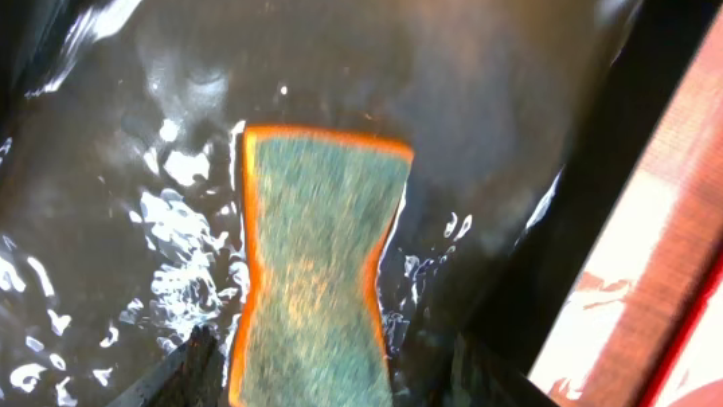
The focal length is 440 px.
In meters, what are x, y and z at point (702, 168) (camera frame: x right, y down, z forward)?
(0.150, -0.015, 0.200)

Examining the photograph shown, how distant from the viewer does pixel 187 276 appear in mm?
153

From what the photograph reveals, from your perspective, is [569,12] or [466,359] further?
[569,12]

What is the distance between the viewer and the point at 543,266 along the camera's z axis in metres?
0.162

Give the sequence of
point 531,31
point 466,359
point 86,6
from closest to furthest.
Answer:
point 466,359 → point 86,6 → point 531,31

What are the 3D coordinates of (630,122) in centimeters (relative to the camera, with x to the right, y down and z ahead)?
(9.4, -2.8, 15.7)

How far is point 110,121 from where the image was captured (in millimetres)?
143

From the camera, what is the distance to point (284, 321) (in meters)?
0.142

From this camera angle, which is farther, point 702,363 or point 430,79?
point 702,363

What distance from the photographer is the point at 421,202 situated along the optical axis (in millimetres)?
170

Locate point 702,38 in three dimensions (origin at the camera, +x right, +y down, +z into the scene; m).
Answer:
(0.110, -0.054, 0.147)

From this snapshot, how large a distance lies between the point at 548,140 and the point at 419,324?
90 mm

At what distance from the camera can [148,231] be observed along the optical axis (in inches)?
5.87

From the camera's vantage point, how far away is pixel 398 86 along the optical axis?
164 millimetres

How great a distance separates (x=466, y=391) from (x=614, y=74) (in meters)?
0.149

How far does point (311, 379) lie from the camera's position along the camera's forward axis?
0.144 m

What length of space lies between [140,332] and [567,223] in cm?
15.9

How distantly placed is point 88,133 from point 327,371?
0.374 feet

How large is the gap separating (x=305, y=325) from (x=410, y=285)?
4.8cm

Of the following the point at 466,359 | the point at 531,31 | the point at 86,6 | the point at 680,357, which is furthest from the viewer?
the point at 680,357

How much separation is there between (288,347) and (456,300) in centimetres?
7.1

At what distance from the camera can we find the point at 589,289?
193mm

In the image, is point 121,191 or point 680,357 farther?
point 680,357
